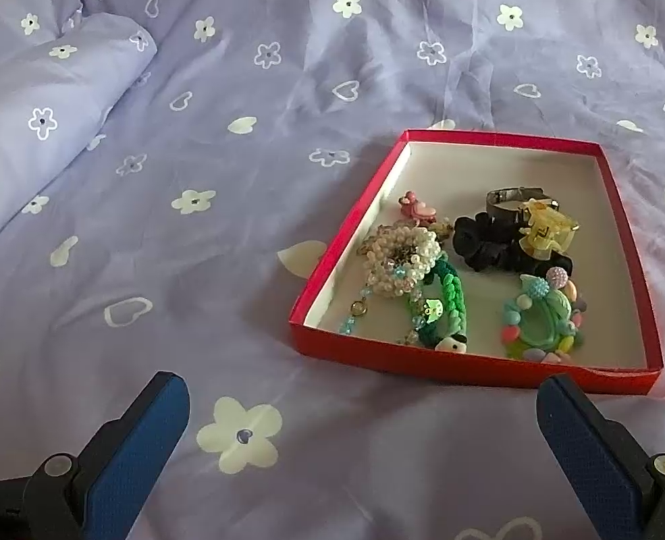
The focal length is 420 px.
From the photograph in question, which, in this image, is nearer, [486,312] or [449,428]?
[449,428]

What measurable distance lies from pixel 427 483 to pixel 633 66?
66.3cm

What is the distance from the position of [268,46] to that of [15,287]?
465 millimetres

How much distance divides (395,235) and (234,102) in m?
0.353

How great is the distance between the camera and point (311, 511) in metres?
0.157

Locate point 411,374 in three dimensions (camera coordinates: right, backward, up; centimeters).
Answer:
(4.2, -21.6, -5.6)

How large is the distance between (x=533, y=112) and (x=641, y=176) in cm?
16.1

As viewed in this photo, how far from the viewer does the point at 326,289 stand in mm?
275

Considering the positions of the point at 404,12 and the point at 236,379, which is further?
the point at 404,12

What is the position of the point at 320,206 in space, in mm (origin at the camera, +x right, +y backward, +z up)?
(-11, -357, 54)

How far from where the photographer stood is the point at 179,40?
0.586 metres

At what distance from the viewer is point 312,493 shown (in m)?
0.166

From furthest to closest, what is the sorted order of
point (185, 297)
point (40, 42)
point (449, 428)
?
point (40, 42), point (185, 297), point (449, 428)

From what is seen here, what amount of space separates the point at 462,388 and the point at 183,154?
40.3 centimetres

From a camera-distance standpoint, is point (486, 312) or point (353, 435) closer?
point (353, 435)

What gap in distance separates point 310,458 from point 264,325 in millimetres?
100

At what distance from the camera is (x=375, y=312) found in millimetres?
264

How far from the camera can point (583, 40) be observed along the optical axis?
481 mm

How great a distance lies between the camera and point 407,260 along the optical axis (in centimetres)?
28.3

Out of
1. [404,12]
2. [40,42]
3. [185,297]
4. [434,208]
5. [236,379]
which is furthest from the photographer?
[40,42]

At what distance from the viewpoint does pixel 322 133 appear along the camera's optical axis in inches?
18.13

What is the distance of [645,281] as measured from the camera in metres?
0.205

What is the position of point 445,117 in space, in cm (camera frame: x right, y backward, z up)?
(13.5, -46.8, 18.4)
